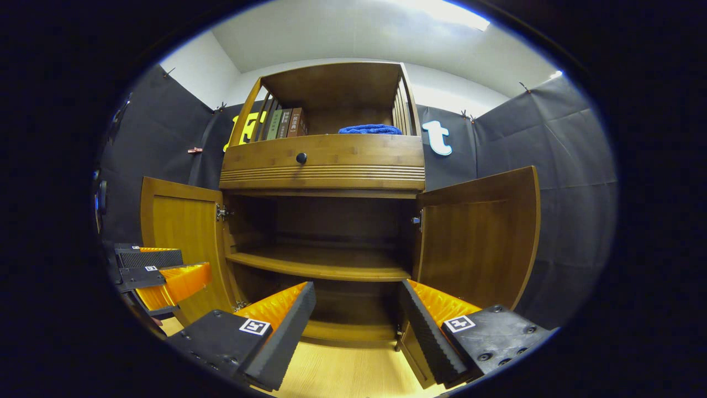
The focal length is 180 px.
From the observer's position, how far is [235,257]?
407mm

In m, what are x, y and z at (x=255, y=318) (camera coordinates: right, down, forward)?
(-0.061, 0.081, 0.074)

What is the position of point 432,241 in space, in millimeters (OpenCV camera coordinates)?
(152, 85, 319)

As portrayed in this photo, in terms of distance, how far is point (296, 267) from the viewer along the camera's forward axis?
0.430 metres

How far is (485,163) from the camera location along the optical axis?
3.078ft

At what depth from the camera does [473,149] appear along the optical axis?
1.030 m

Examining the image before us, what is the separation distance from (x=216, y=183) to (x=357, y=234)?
0.883m

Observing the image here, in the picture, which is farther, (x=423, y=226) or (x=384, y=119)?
(x=384, y=119)

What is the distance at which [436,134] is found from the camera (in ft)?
3.345

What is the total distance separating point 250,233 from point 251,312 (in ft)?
1.874

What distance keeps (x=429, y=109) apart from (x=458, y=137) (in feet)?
1.086

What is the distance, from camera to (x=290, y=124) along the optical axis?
2.172 feet

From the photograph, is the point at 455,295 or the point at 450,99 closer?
the point at 455,295

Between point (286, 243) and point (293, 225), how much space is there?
10.2 cm

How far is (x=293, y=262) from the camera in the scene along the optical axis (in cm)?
46.6

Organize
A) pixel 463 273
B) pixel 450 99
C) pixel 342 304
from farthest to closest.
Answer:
pixel 450 99, pixel 342 304, pixel 463 273

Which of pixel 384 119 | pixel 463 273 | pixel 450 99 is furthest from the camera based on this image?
pixel 450 99

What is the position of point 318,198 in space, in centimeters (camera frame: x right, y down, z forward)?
(-16.4, -2.7, 79.9)

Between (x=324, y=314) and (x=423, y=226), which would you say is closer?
(x=423, y=226)

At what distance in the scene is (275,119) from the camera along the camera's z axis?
66.2 centimetres

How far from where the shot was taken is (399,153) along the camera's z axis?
0.393m

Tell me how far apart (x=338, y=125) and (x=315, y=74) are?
0.338 meters

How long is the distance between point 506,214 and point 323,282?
0.802 meters
